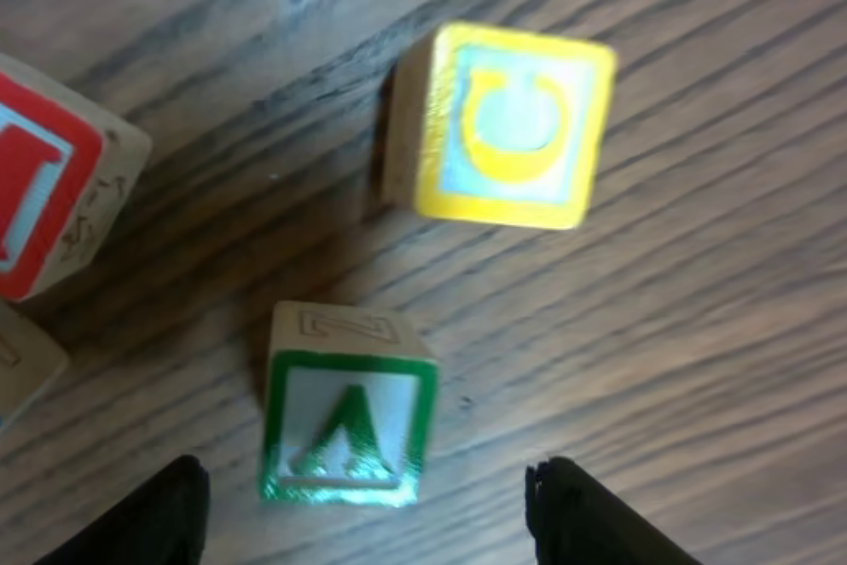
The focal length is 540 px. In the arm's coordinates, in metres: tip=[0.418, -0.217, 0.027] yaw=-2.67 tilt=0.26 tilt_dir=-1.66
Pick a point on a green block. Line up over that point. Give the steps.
Green block: at (345, 426)
Going straight down, the gripper lands at: (359, 479)
Error right in the picture ≈ -0.003 m
Error up in the picture ≈ 0.010 m
Picture right, in the arm's axes = (cos(yaw), sin(yaw)) = (cos(-2.67), sin(-2.67)) = (-0.891, -0.454)
Picture up, in the arm's axes = (-sin(yaw), cos(yaw)) = (0.454, -0.891)
Move = error right · picture right + error up · picture up = -0.003 · (-0.891, -0.454) + 0.010 · (0.454, -0.891) = (0.007, -0.008) m
Target = tip + move = (0.418, -0.217) + (0.007, -0.008) = (0.425, -0.225) m
Length of the move = √(0.007² + (-0.008)²) = 0.011 m
Already lined up (within 0.02 m)? 0.011 < 0.02, so yes
